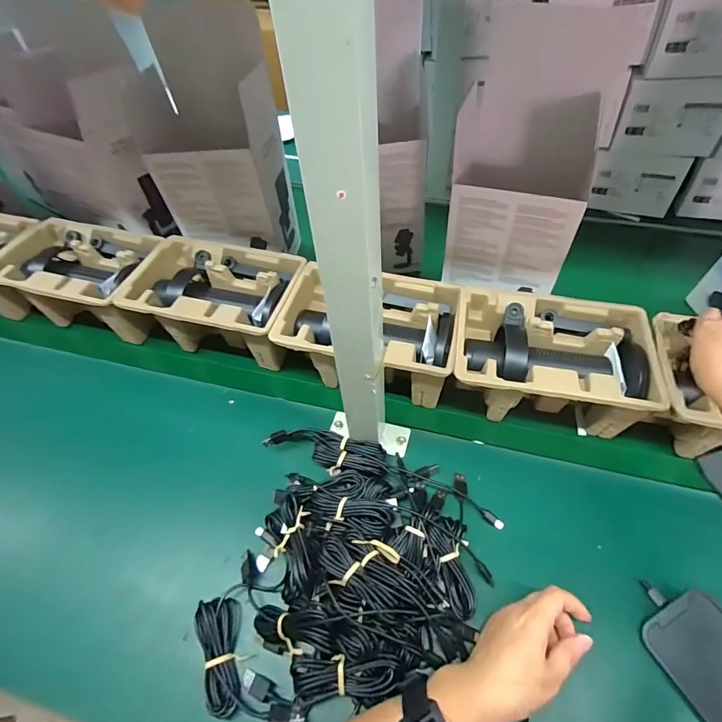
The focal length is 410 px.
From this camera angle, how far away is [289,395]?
0.594 meters

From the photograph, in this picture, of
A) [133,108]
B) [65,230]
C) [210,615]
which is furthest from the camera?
[65,230]

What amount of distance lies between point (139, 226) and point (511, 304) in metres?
0.593

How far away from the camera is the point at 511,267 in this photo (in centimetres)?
53.1

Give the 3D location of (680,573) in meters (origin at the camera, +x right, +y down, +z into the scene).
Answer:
(0.324, 0.213, 0.417)

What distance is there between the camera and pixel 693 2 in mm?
492

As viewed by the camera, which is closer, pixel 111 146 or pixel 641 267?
pixel 111 146

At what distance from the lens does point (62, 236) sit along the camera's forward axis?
643mm

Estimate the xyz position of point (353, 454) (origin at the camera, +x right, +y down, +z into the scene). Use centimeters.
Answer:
(-0.8, 10.6, 48.8)

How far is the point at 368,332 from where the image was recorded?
330 millimetres

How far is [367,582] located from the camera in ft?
1.268

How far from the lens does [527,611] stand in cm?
36.4

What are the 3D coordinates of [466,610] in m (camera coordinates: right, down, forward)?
(0.101, 0.234, 0.402)

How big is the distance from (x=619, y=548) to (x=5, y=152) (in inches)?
43.98

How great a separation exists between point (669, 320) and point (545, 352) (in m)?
0.145

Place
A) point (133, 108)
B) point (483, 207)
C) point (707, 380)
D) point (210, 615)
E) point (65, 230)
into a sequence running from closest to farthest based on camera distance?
point (707, 380)
point (210, 615)
point (483, 207)
point (133, 108)
point (65, 230)

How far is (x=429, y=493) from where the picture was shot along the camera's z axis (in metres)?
0.475

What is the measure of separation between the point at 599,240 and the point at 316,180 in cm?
79.0

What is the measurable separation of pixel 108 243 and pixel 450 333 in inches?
21.67

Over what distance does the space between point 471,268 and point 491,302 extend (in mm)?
70

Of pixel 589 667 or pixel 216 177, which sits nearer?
pixel 589 667

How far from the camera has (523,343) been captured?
476 mm
